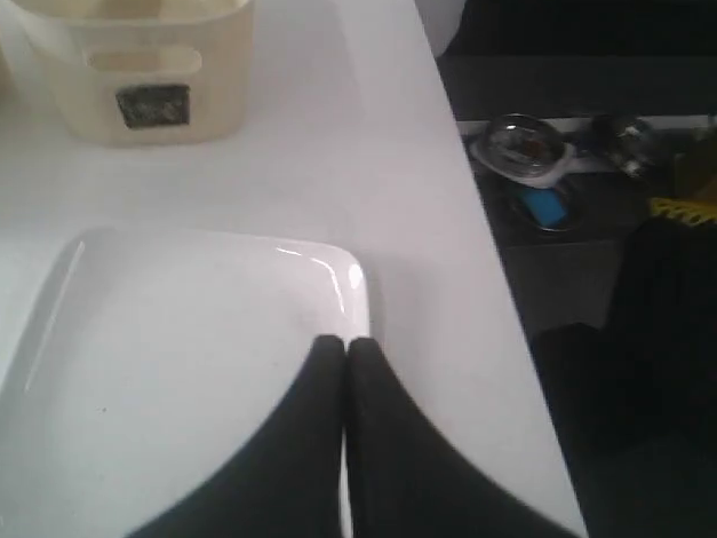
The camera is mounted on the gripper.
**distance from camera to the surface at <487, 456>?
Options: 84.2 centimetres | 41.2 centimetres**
41.2 centimetres

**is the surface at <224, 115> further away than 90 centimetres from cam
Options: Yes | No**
No

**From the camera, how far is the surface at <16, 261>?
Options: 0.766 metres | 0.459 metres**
0.459 metres

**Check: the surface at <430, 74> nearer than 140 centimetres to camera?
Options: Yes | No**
Yes

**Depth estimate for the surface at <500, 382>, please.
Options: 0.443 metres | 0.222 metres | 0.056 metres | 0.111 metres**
0.443 metres

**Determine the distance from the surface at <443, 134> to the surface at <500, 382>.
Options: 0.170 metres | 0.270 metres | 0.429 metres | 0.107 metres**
0.270 metres

